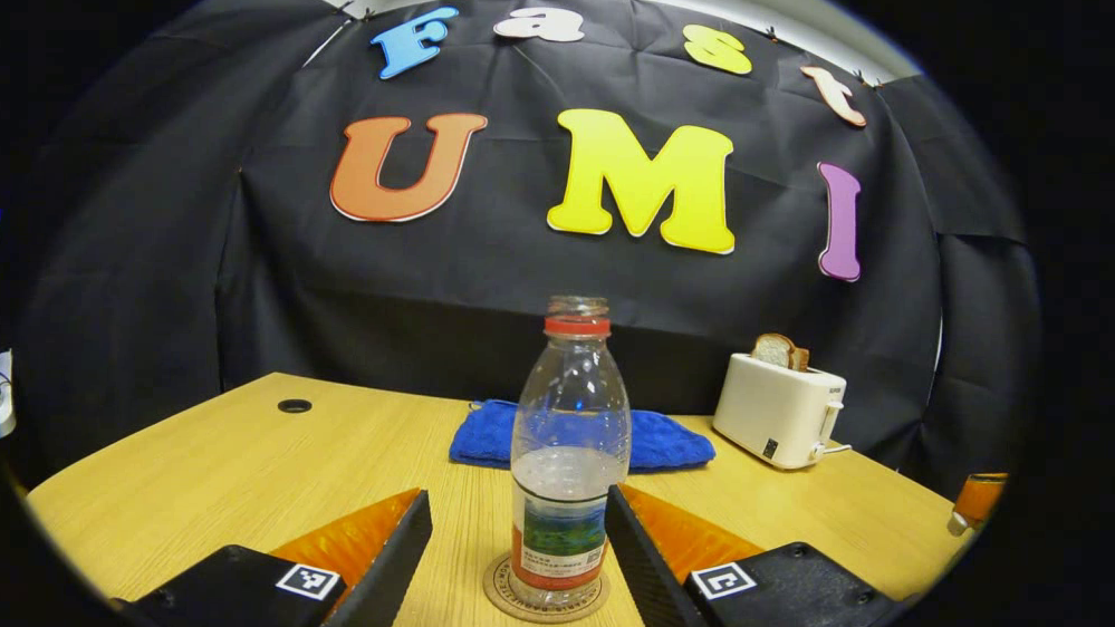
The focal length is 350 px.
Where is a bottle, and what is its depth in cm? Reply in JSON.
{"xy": [569, 455], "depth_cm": 14.9}
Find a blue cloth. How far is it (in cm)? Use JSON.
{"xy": [669, 446], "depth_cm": 39.7}
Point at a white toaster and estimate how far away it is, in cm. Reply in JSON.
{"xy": [778, 407], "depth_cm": 39.4}
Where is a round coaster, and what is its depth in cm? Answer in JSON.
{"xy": [496, 578], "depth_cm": 19.0}
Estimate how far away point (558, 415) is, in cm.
15.1
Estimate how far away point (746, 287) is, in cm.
53.1
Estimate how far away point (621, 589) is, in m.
0.19
